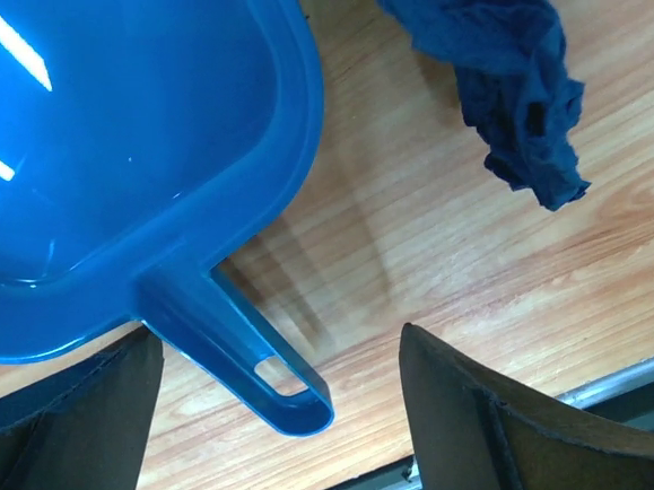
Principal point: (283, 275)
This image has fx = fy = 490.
Could you estimate the x, y, z coordinates of the blue plastic dustpan relative to the camera? I'd like them in mm, and the axes are x right, y down, z forward.
[-55, -30, 116]

With axes x right, y down, z forward, give the vector in mm that goes from the camera to the blue handle.
[-23, 9, 127]

